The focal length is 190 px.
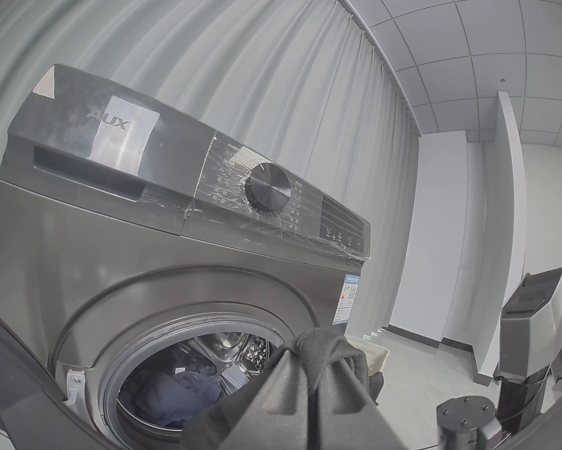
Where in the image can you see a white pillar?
(506,234)

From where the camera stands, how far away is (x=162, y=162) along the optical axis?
0.168 m

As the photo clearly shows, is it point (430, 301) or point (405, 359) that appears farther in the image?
point (430, 301)

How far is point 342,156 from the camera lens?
1.201 metres

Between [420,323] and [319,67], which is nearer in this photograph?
[319,67]

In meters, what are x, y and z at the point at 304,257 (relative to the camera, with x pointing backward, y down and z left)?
(-0.290, 0.050, -0.035)

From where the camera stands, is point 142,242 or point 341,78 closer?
point 142,242

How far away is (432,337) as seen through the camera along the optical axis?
162.8 centimetres

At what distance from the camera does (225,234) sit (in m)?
0.215

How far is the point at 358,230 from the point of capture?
38.3 cm

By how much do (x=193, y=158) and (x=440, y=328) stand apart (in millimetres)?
2721

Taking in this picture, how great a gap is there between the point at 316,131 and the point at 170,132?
40.34 inches

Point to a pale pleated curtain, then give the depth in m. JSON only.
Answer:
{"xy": [249, 65], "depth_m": 0.766}

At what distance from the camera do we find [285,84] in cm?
89.5

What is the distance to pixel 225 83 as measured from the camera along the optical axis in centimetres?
71.2

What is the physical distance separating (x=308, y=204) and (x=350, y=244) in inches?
5.18

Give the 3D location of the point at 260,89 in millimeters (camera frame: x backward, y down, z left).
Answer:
(-813, -635, 111)

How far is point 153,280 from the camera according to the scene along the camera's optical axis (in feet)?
0.592

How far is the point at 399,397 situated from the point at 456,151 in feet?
9.861
